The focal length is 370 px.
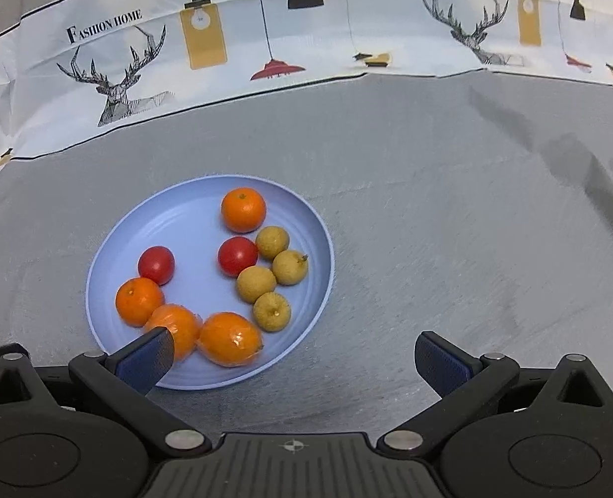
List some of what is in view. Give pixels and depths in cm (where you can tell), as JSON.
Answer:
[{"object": "printed white band", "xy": [348, 27]}, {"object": "bare orange", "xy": [242, 210], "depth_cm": 30.9}, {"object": "grey cloth", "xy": [447, 220], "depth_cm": 32.3}, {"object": "blue plate", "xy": [110, 260], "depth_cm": 29.7}]

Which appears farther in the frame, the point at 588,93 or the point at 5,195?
the point at 588,93

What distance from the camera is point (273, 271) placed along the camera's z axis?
0.919 feet

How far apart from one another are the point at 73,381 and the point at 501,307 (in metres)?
0.284

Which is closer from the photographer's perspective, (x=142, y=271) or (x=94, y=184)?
(x=142, y=271)

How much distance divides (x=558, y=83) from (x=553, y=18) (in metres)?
0.218

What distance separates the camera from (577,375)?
0.071m

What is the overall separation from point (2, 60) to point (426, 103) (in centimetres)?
69.3

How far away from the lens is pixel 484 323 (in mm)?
256

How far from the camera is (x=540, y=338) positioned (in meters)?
0.241

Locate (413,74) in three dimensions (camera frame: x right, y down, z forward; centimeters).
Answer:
(15.8, -25.4, 48.5)

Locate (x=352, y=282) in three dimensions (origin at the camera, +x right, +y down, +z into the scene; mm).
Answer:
(36, 26, 290)

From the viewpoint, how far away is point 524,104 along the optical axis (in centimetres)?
42.6

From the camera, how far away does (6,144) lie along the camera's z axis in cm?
49.1

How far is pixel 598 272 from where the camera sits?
272mm

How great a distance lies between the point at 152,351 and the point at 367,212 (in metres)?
0.257

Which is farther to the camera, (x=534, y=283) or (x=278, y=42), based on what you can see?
(x=278, y=42)

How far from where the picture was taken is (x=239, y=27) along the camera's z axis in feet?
1.695
